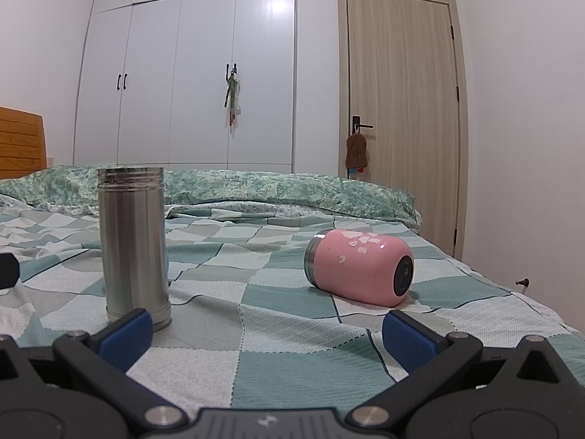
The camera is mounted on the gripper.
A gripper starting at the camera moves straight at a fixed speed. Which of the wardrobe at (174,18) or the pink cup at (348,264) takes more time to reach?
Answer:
the wardrobe
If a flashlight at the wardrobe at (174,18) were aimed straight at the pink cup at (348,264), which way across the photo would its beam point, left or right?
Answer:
right
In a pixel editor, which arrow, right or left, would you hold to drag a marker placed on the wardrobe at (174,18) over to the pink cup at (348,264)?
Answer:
right
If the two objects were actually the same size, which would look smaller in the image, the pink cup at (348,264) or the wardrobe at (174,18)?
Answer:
the wardrobe
